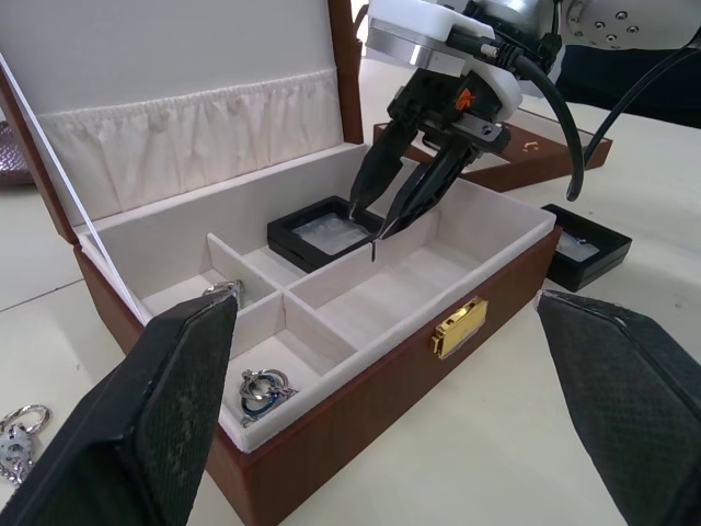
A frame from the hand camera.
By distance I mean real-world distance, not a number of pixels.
The distance of the spot at pixel (89, 260) from the spot at pixel (192, 426) is about 0.185m.
The spot at pixel (273, 477) sits 0.143m from the camera.
Straight-line distance, the spot at pixel (68, 124) to the spot at pixel (437, 232): 0.236m.
The camera's distance to the spot at pixel (68, 124) comes out to 0.231m.
The depth of the spot at pixel (395, 500) exceeds that of the spot at pixel (192, 426) by 0.103m.
